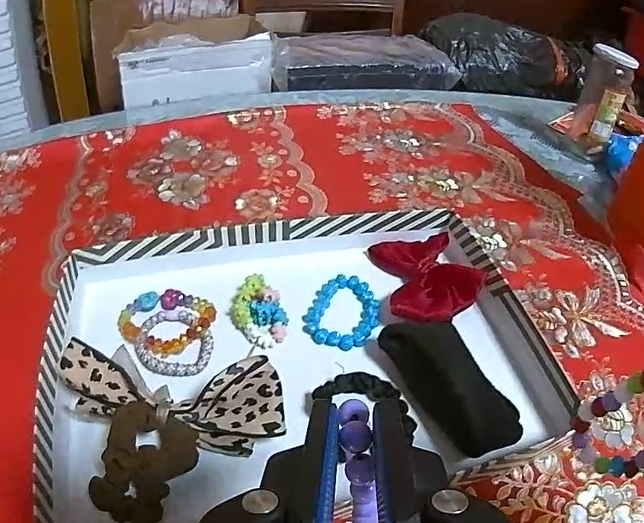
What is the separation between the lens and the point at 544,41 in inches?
34.97

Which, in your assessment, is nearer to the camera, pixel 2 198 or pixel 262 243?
pixel 262 243

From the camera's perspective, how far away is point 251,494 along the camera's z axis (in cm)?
7.9

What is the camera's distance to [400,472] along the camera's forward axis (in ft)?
0.28

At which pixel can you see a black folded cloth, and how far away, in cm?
[447, 384], 25.6 cm

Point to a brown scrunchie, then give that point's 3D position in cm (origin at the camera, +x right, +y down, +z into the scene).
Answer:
(134, 466), at (-10.1, 10.6, 21.0)

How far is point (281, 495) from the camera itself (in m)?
0.08

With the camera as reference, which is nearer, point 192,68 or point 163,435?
point 163,435

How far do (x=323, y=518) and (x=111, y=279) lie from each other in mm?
327

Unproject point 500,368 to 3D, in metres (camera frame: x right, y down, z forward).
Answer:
(0.130, 0.078, 0.310)

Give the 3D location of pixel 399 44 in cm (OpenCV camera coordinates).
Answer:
(14.7, -43.7, 83.6)

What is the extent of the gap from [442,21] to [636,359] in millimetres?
812

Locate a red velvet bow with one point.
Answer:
[424,280]

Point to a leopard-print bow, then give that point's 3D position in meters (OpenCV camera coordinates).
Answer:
(239, 399), at (-0.048, 0.077, 0.248)

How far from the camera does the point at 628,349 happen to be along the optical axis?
1.079 ft

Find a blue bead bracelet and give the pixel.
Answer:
(343, 310)

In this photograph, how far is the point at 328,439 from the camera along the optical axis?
10.3cm

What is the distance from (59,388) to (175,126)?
1.309 ft

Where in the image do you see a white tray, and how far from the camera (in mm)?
(60,317), 289 mm

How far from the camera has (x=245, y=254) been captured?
373 millimetres

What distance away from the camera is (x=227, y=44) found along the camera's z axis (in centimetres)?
66.7

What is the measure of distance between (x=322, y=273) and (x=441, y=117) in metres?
0.39
